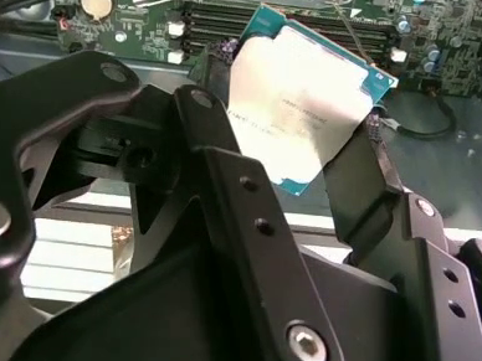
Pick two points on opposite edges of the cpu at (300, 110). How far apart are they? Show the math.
Real span ~ 4.2 cm
Edge pixels: (230, 68), (348, 139)
Apparent span = sqrt((348 - 230)**2 + (139 - 68)**2) = 138 px
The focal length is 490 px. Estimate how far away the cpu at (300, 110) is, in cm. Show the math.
Depth = focal length * real span / apparent span = 490 * 4.2 / 138 = 14.9 cm
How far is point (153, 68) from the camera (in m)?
0.344
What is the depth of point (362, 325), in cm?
8.0
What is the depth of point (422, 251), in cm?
9.9
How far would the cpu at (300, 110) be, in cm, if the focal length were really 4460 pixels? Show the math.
Depth = focal length * real span / apparent span = 4460 * 4.2 / 138 = 135.7 cm
